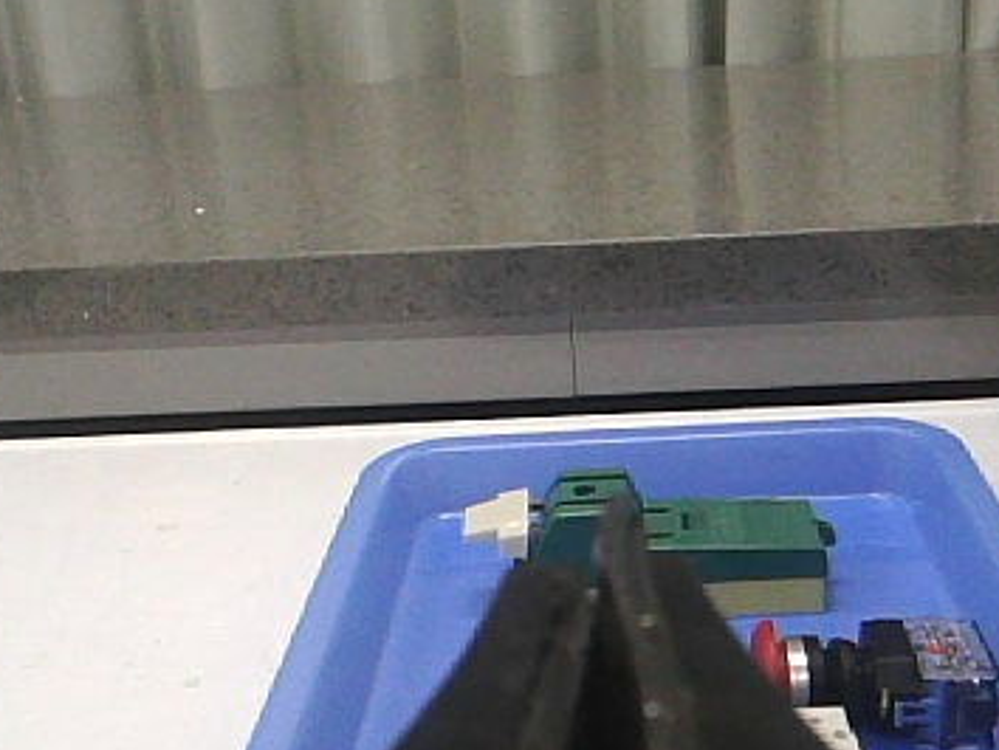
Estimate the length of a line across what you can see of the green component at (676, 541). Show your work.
Physical span ≈ 10.9 cm
Edges: (539, 519), (826, 566)
Span in the image = √((826 − 539)² + (566 − 519)²) = 291 px
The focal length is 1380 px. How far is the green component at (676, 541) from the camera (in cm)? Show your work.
Distance = focal length × physical span ÷ span in the image = 1380 × 10.9 ÷ 291 = 51.7 cm
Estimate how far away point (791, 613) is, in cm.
52.4
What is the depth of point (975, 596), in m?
0.51
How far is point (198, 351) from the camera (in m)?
0.73
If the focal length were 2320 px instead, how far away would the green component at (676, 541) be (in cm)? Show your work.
Distance = focal length × physical span ÷ span in the image = 2320 × 10.9 ÷ 291 = 86.9 cm
